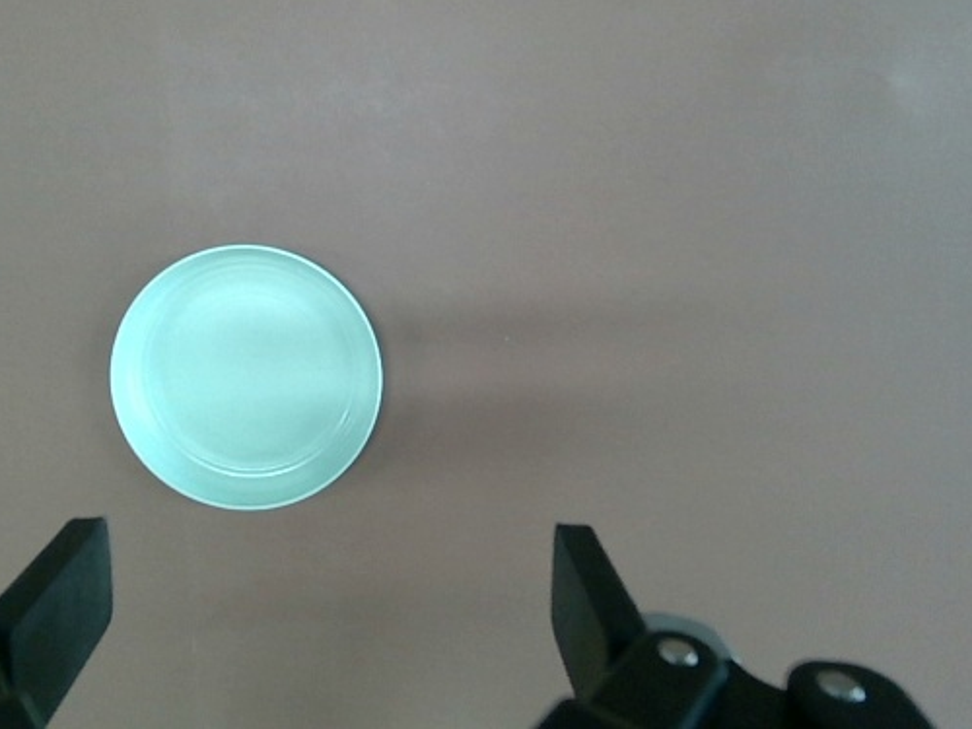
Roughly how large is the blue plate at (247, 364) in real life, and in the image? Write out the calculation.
Physical span ≈ 19.8 cm
Edges: (111, 377), (381, 377)
Span in pixels = 381 − 111 = 270 px
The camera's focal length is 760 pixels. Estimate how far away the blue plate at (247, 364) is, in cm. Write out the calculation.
Distance = focal length × physical span / span in pixels = 760 × 19.8 / 270 = 55.7 cm
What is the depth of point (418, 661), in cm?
59.6
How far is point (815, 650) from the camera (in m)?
0.598
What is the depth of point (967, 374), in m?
0.579
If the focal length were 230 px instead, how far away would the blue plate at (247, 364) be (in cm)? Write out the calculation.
Distance = focal length × physical span / span in pixels = 230 × 19.8 / 270 = 16.9 cm
